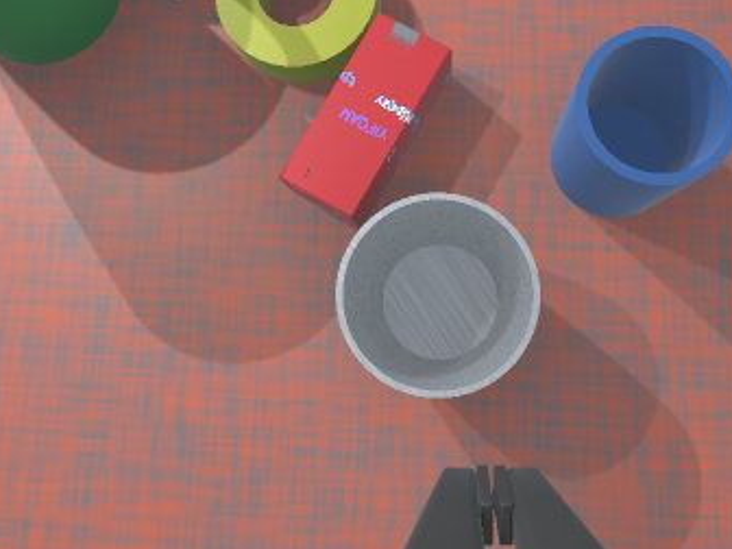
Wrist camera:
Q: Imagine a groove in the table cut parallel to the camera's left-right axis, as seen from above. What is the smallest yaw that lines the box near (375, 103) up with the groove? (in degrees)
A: 60
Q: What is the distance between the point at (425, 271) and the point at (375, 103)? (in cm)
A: 6.9
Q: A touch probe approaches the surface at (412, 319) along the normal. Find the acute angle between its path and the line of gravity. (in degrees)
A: 0
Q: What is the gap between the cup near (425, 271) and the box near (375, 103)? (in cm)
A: 1.3
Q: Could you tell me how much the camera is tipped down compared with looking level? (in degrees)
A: 81
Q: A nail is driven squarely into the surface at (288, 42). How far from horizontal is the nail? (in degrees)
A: 90
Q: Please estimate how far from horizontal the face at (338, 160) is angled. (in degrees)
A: 0
